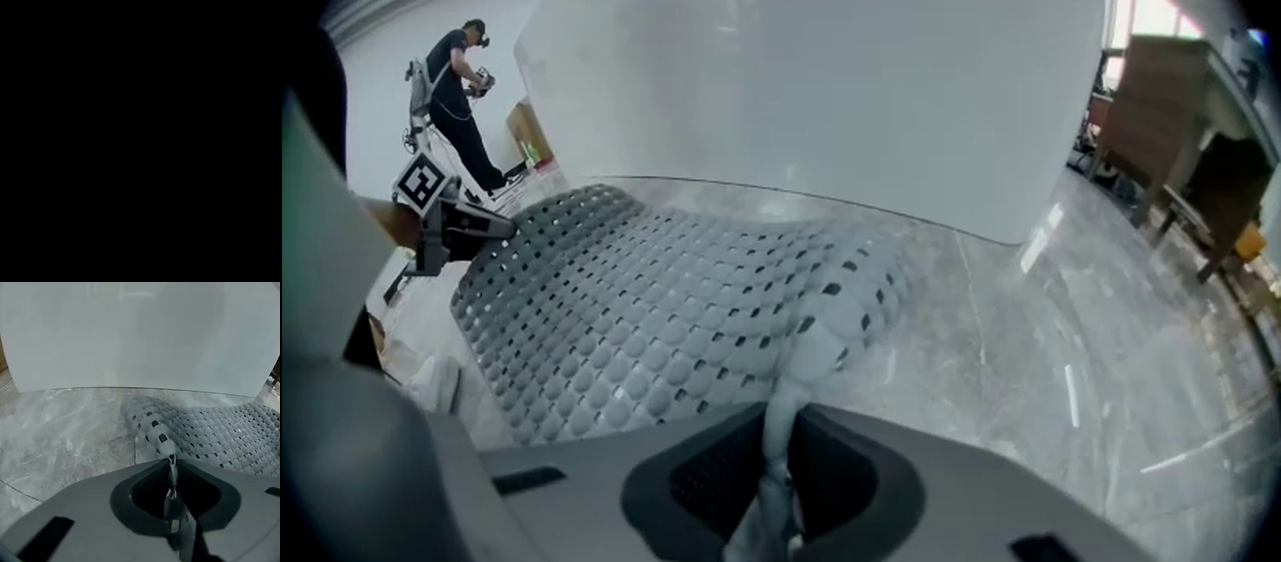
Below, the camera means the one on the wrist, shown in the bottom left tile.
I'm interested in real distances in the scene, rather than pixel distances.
[INFO] dist pixel (167, 356) to pixel (128, 381): 162 millimetres.
[INFO] range to pixel (128, 381): 359 millimetres.
[INFO] farther from lens, pixel (167, 356) or pixel (228, 392): Pixel (228, 392).
[INFO] camera-to-pixel (218, 370) distance: 293 millimetres.
